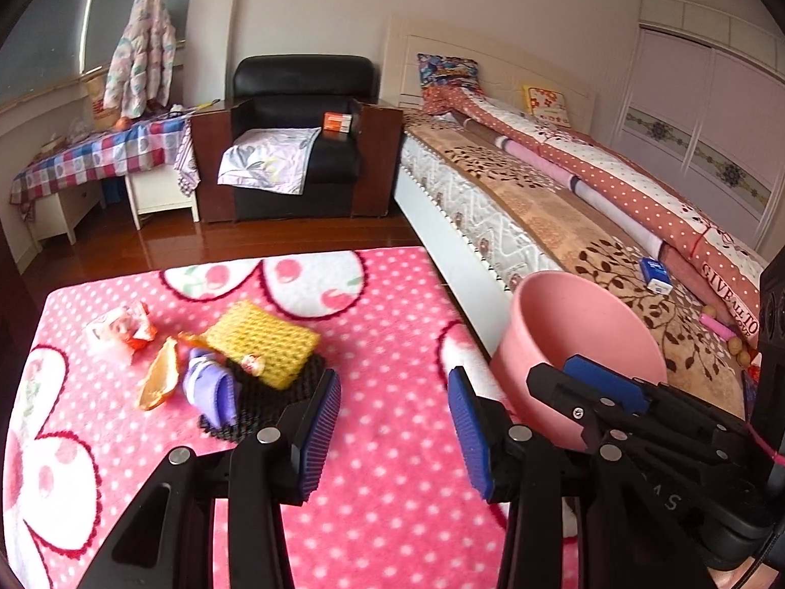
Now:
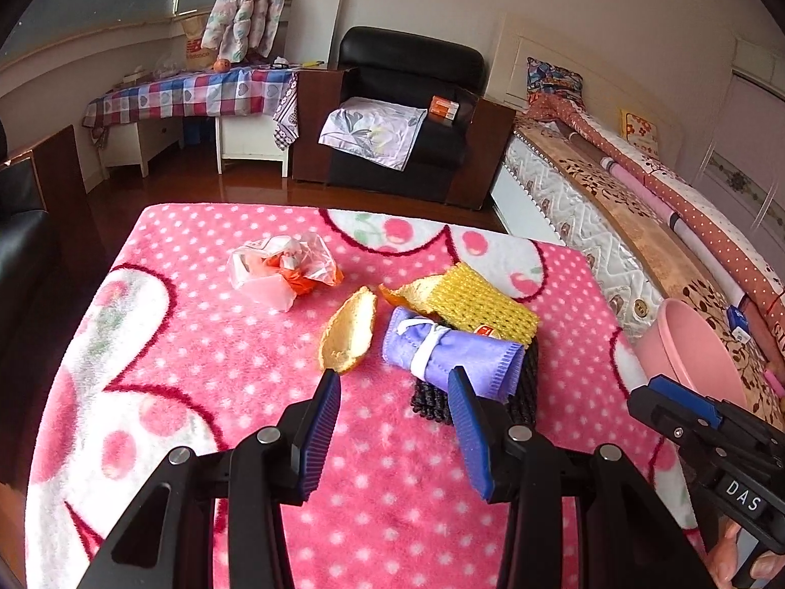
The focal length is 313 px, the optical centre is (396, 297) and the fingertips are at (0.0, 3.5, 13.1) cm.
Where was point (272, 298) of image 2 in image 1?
[119, 357]
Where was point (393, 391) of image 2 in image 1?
[194, 417]
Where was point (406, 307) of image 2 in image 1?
[201, 347]
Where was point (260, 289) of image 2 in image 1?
[110, 352]
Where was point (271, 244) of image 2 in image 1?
[108, 317]
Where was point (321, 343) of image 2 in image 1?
[144, 386]
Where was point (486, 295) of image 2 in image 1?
[261, 325]
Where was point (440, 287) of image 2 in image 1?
[217, 327]
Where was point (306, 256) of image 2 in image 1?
[133, 320]
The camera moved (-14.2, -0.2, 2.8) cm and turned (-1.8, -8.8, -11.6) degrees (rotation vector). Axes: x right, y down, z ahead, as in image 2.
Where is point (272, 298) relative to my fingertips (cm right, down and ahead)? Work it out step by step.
In image 1: (119, 357)
Lens distortion: too large to triangulate
Depth by eye ≈ 21.0 cm
Right of the camera ≈ -8.8 cm
Down from the camera ≈ 0.1 cm
Offset = (right, down, depth) − fingertips = (-8.8, 0.1, 21.0) − (0.0, 3.5, 13.1) = (-8.8, -3.4, 7.9) cm
Between the fingers? no
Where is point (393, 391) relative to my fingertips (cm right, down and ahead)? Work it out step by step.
In image 1: (194, 417)
Lens distortion: too large to triangulate
Depth by eye ≈ 19.5 cm
Right of the camera = (x − centre x) × depth / focal length = (393 − 396) × 19.5 / 313 = -0.2 cm
Down from the camera = (y − centre y) × depth / focal length = (391 − 297) × 19.5 / 313 = 5.9 cm
Offset = (right, down, depth) − fingertips = (-0.2, 5.9, 19.5) − (0.0, 3.5, 13.1) = (-0.2, 2.4, 6.4) cm
Between the fingers? no
